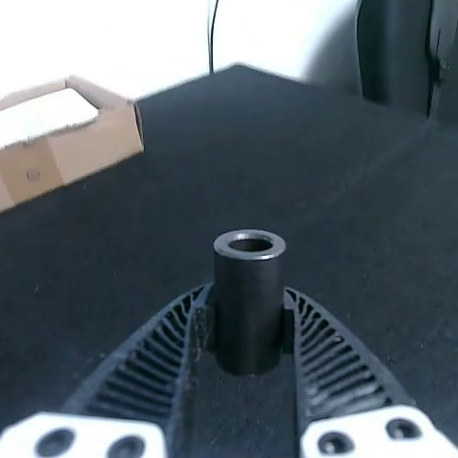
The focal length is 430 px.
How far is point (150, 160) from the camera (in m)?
0.395
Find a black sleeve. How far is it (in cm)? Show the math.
Position in the image: (249, 277)
Edges: (244, 374), (250, 229)
Size in the image = √((250 − 244)² + (374 − 229)²) = 145 px
Real size ≈ 4.2 cm
Distance from the camera = focal length × real size / size in the image = 430 × 4.2 / 145 = 12.5 cm
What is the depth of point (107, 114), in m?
0.366
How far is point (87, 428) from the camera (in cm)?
7.2
